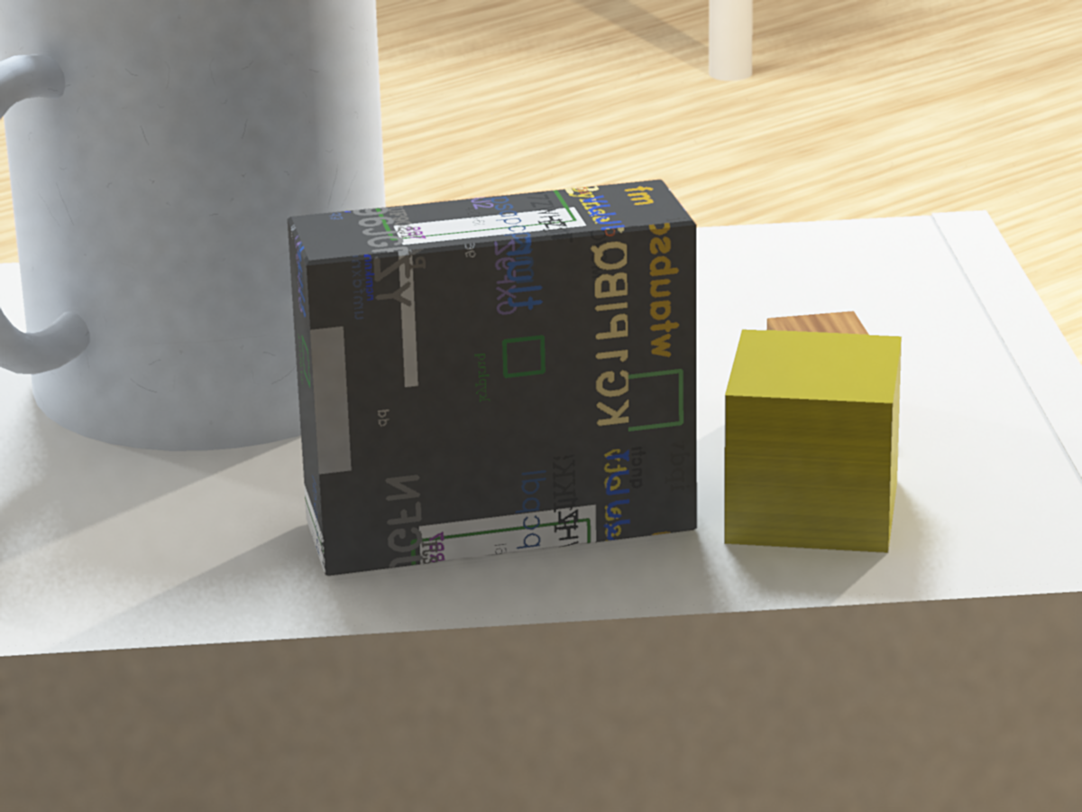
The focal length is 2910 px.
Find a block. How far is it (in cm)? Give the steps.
Location: (811, 440)
Edge pixels: (806, 548), (815, 332)
Span in the image = √((815 - 806)² + (548 - 332)²) = 216 px
Real span ≈ 5.1 cm
Distance from the camera = focal length · real span / span in the image = 2910 · 5.1 / 216 = 68.7 cm
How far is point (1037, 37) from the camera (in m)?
1.971
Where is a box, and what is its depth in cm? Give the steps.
Location: (496, 373)
Edge pixels: (298, 397), (696, 356)
Span in the image = √((696 - 298)² + (397 - 356)²) = 400 px
Real span ≈ 8.8 cm
Distance from the camera = focal length · real span / span in the image = 2910 · 8.8 / 400 = 64.0 cm
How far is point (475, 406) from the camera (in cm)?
63.5
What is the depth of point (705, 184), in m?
1.729
